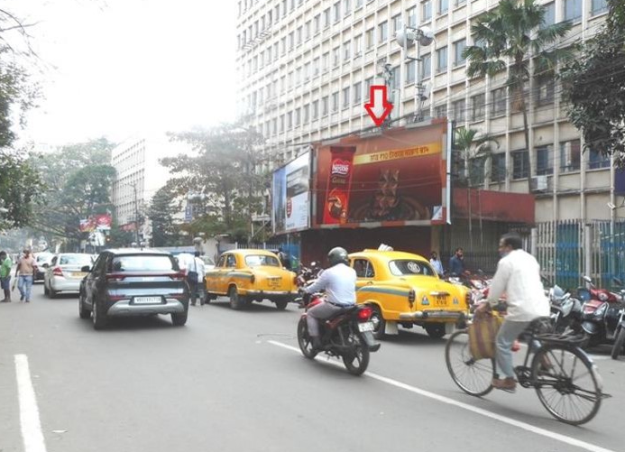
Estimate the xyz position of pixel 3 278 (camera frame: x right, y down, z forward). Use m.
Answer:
(-9.87, 1.67, 19.83)

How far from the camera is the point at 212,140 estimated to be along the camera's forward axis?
41.0 metres

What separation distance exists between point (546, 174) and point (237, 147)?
19974 mm

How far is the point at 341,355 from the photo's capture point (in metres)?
8.31

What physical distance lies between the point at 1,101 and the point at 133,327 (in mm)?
11147

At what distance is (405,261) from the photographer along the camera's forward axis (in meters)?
12.1

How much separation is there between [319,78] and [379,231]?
23870mm

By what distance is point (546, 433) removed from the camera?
5574mm

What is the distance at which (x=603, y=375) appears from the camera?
8665 mm

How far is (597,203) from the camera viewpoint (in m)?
27.8

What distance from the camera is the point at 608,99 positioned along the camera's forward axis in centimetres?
1341

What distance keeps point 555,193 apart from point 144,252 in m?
22.3

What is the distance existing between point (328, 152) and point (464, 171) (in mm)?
7237

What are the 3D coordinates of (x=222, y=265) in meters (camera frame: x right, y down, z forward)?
(-2.69, 1.18, 18.60)

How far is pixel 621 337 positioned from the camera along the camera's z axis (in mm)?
10151

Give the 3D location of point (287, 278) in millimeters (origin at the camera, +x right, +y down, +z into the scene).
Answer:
(-692, 1430, 17061)

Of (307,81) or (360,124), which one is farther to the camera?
(307,81)

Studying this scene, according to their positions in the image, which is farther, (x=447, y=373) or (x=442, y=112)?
(x=442, y=112)

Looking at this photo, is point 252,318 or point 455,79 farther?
point 455,79

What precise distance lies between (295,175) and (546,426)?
1047 inches

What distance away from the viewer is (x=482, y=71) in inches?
1108

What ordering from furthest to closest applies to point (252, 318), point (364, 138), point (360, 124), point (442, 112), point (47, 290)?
point (360, 124) > point (442, 112) > point (364, 138) > point (47, 290) > point (252, 318)

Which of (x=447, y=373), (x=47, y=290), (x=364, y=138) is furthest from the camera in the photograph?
(x=364, y=138)
